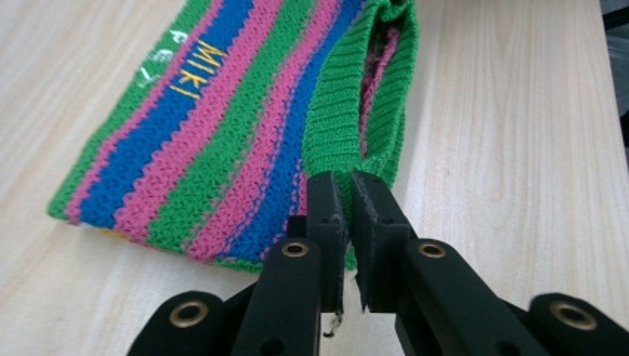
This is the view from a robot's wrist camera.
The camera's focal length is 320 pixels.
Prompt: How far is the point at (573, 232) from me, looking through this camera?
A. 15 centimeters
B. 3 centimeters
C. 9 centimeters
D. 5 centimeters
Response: A.

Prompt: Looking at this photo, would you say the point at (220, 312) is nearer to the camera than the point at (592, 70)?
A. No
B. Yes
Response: B.

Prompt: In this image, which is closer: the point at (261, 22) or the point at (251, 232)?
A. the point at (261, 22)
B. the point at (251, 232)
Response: B.

